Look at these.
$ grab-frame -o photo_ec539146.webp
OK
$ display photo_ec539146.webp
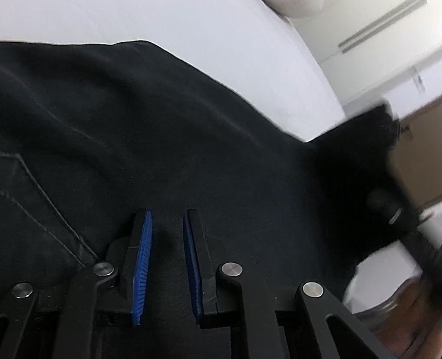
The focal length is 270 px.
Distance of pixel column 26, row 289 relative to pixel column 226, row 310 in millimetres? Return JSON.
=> {"result_mm": 61}
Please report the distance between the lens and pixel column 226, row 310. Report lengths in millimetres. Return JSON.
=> {"result_mm": 76}
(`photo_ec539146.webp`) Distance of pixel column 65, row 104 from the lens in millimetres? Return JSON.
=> {"result_mm": 100}
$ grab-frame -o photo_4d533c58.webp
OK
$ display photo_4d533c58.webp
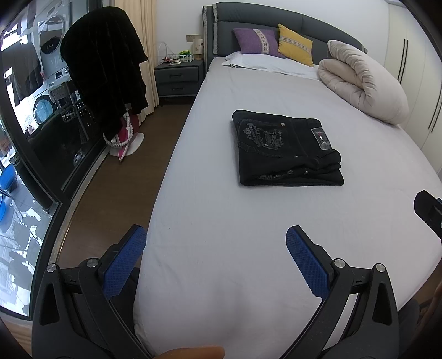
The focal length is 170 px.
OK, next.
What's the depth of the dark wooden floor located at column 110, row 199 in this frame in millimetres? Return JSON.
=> {"result_mm": 1037}
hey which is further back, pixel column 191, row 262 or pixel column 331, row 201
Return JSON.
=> {"result": "pixel column 331, row 201"}
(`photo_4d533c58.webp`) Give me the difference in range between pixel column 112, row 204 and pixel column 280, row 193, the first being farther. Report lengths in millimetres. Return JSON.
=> {"result_mm": 705}
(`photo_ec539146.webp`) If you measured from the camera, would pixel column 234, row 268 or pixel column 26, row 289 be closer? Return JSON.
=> {"result": "pixel column 26, row 289"}
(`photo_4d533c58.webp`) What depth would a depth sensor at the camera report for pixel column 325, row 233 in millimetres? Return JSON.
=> {"result_mm": 246}
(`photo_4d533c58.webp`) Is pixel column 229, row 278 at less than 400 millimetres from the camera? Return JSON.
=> {"result": true}
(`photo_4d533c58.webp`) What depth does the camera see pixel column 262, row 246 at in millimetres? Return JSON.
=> {"result_mm": 237}
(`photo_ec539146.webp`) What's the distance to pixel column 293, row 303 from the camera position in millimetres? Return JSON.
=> {"result_mm": 76}
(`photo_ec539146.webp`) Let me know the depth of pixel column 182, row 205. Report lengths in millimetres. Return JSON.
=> {"result_mm": 133}
